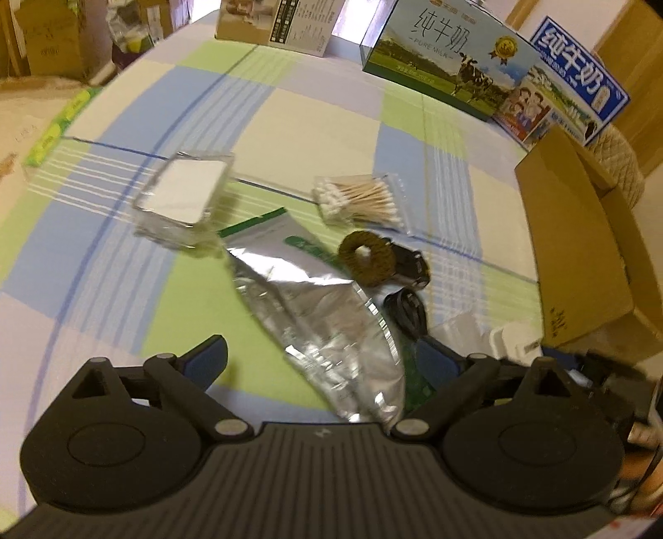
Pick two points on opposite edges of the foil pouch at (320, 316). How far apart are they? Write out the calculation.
Actual size ≈ 6.5 cm
Endpoints: (282, 346), (359, 287)
Size in pixels = sqrt((359 - 282)^2 + (346 - 287)^2) = 97 px
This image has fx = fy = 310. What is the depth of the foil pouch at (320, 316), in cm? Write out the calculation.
Depth = focal length * actual size / size in pixels = 310 * 6.5 / 97 = 20.8 cm
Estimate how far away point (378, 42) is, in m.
0.39
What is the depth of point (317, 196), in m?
0.28
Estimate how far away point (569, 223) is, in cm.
30.2
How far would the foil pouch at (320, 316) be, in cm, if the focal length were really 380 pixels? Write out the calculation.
Depth = focal length * actual size / size in pixels = 380 * 6.5 / 97 = 25.5 cm
